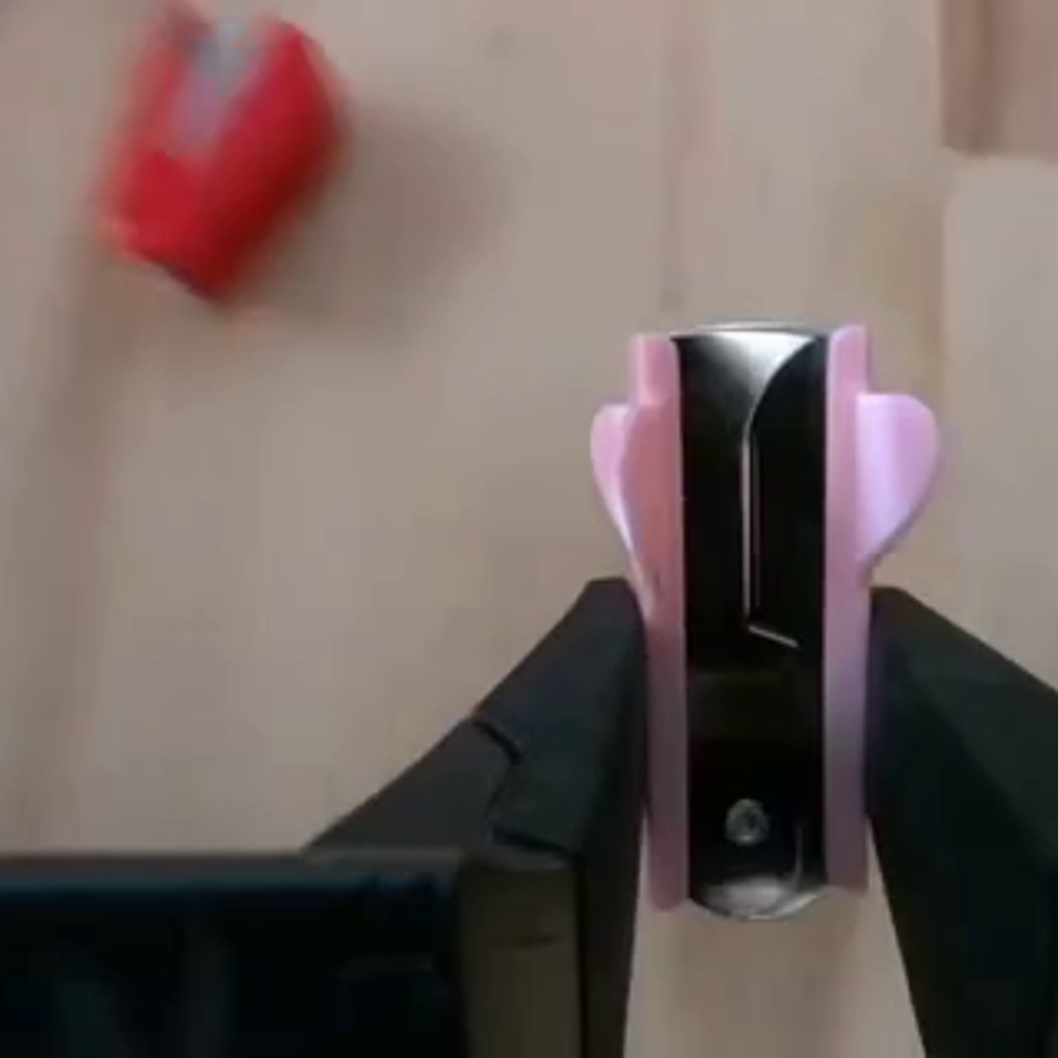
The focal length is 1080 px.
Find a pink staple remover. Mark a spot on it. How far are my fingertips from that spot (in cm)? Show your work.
Where the fingertips would meet: pixel (749, 660), depth ≈ 11.0 cm
Pink staple remover: pixel (764, 465), depth ≈ 9.6 cm
Forward = object depth − fingertip depth = 9.6 − 11.0 = -1.4 cm
Right of the fingertips ≈ 0.0 cm
Down from the fingertips ≈ -2.0 cm
Straight-line distance = √(forward² + right² + down²) = √((-1.4)² + 0.0² + (-2.0)²) = 2.4 cm
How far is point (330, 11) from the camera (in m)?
0.167
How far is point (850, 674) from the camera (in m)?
0.095
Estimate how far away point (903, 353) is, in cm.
16.5
